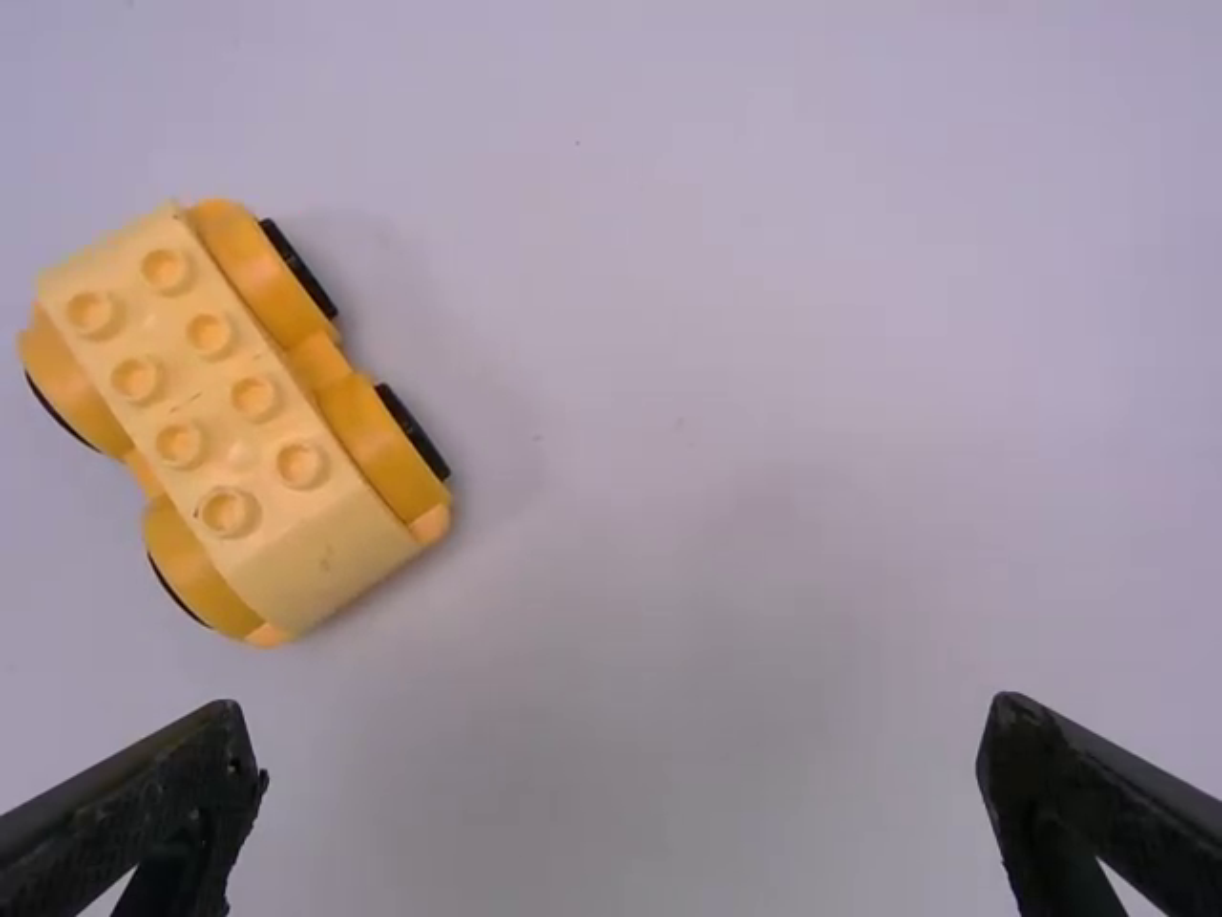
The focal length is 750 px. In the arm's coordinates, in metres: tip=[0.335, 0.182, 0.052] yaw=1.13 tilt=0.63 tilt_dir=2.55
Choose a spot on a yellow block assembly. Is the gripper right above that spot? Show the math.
Yellow block assembly: at (180, 342)
Going straight down, the gripper lands at: (582, 673)
Error right in the image: about -0.081 m
Error up in the image: about 0.068 m
Image right, in the arm's axes = (cos(yaw), sin(yaw)) = (cos(1.13), sin(1.13)) = (0.427, 0.904)
Image up, in the arm's axes = (-sin(yaw), cos(yaw)) = (-0.904, 0.427)
Move = error right * image right + error up * image up = -0.081 * (0.427, 0.904) + 0.068 * (-0.904, 0.427) = (-0.096, -0.044) m
Goal = tip + move = (0.335, 0.182) + (-0.096, -0.044) = (0.239, 0.138) m
Length of the move = sqrt((-0.096)^2 + (-0.044)^2) = 0.106 m
Lined up (within 0.02 m)? 0.106 >= 0.02, so no
